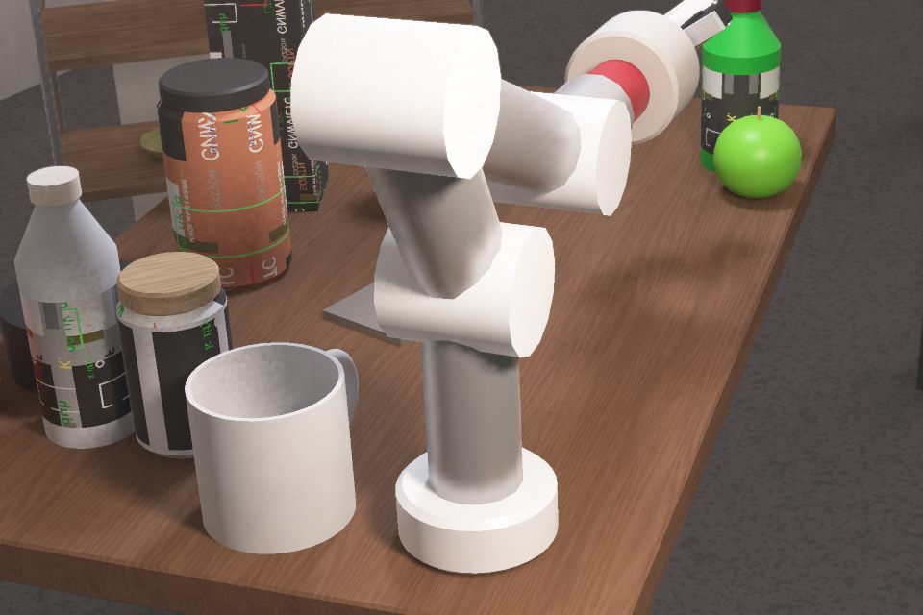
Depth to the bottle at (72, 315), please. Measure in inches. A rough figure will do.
The camera is 40 in from the bottle at (72, 315).
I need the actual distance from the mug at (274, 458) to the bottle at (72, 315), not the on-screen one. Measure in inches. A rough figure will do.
That's roughly 7 in.
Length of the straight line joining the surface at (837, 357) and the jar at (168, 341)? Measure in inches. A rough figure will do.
Approximately 86 in.
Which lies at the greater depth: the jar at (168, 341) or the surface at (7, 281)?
The surface at (7, 281) is farther.
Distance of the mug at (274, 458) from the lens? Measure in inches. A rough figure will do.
Looks like 36 in.
